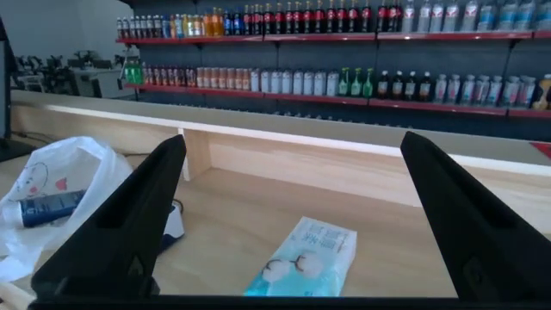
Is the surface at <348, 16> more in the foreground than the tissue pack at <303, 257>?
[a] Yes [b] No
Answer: b
